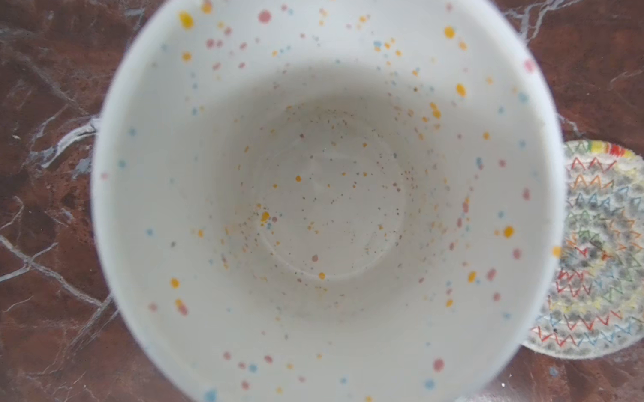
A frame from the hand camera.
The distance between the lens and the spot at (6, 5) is 18.0 centimetres.
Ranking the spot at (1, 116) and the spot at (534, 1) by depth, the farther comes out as the spot at (1, 116).
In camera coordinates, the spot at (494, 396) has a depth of 15.5 centimetres.
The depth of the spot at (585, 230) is 14.0 centimetres.
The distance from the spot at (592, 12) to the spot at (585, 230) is 10.4 centimetres.
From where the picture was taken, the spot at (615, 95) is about 14.1 centimetres away.
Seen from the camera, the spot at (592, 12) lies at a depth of 14.0 centimetres.
